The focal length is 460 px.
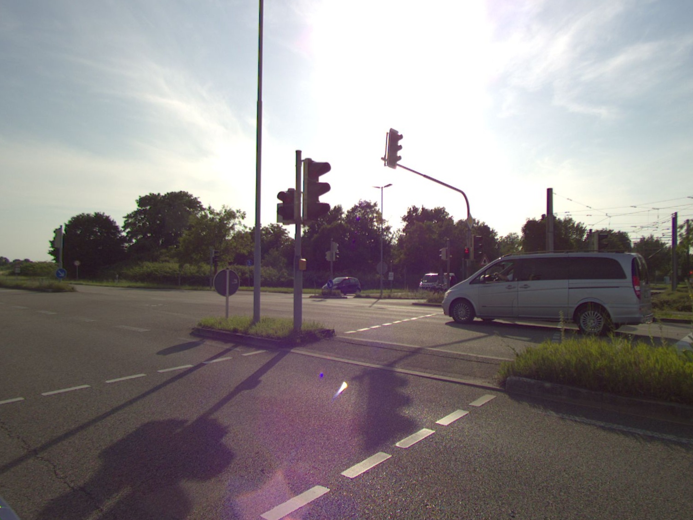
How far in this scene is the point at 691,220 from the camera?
5292 cm

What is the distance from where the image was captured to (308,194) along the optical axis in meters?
8.36

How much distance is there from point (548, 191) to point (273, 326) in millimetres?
38033

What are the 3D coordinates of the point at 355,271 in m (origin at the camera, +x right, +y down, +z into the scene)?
(1.30, 1.71, 67.80)

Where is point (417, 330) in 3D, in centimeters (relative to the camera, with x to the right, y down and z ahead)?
(162, 156, 1042)

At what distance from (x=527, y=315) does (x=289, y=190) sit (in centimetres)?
674

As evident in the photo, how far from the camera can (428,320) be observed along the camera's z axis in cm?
1356

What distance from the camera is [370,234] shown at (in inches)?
3145

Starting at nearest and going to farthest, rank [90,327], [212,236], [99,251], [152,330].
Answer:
1. [152,330]
2. [90,327]
3. [212,236]
4. [99,251]

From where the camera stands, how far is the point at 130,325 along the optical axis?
11.3 meters

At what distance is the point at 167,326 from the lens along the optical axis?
1104 cm

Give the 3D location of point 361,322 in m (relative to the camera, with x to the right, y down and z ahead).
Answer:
(0.42, 1.64, 12.48)

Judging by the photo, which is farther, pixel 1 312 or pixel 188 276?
pixel 188 276

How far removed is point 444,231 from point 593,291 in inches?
2460

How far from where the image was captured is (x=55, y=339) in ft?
30.6

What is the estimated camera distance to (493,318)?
12.0 meters

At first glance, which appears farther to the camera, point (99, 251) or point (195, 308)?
point (99, 251)

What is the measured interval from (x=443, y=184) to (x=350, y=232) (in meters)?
51.2

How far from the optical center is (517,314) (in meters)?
11.6

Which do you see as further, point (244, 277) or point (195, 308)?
point (244, 277)

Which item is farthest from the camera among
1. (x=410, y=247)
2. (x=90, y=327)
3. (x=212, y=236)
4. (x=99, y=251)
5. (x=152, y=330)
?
(x=99, y=251)

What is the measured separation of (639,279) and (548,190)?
33.9m

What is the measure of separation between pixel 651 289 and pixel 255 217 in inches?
332
